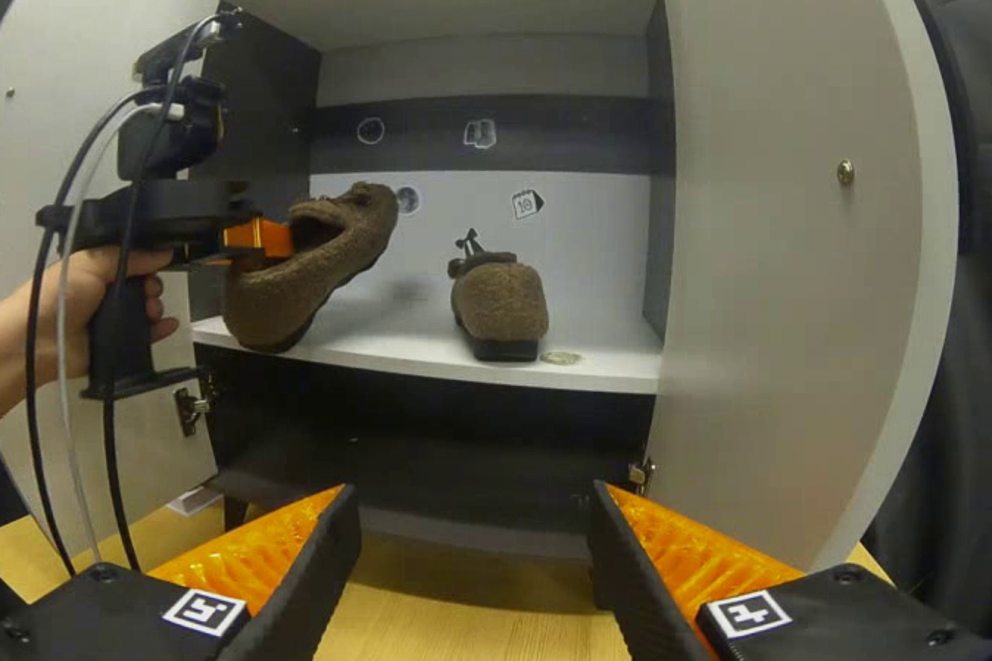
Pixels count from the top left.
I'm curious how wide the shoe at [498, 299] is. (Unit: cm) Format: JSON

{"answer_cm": 7.8}

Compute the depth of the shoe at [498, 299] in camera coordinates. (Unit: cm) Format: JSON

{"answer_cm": 37.7}

